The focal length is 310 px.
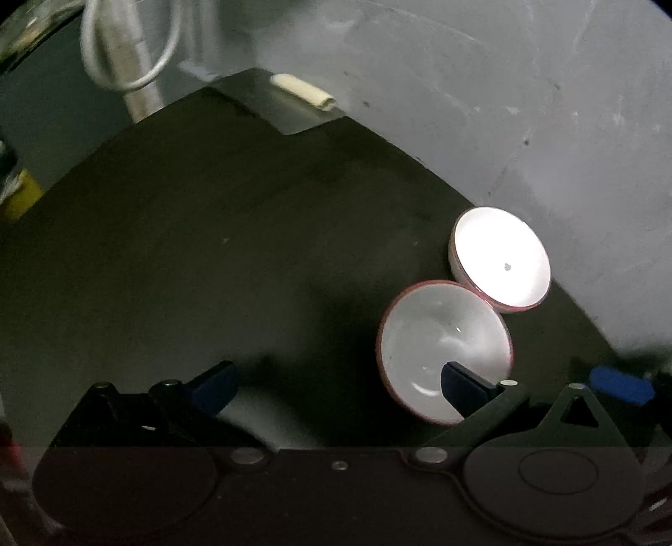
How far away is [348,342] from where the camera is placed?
20.3cm

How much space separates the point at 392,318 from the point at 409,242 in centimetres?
9.0

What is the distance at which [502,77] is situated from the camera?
164mm

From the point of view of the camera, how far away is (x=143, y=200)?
0.796 feet

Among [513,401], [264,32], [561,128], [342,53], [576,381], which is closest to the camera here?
[513,401]

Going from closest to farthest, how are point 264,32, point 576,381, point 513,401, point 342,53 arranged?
point 513,401 < point 576,381 < point 342,53 < point 264,32

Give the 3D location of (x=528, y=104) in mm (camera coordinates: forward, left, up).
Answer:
(164, -133, 128)

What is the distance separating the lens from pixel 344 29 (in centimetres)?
22.3

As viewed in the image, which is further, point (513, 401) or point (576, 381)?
point (576, 381)

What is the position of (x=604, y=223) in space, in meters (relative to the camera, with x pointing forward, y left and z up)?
(0.170, -0.199, 0.048)

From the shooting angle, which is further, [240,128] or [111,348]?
[240,128]

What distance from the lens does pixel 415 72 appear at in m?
0.214

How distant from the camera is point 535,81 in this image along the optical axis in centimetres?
14.7

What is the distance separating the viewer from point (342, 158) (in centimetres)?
27.7

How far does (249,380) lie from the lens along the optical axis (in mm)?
187

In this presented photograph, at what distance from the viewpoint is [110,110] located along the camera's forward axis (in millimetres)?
640

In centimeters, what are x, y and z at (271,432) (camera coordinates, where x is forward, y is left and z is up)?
(17.4, 4.2, -8.9)

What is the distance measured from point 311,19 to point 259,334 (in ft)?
1.013

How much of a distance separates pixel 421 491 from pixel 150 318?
0.702ft

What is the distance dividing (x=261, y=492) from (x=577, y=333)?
0.922 feet

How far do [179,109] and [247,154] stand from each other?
0.490ft

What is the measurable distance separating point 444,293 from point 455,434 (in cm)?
12.7

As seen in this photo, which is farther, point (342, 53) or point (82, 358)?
point (342, 53)
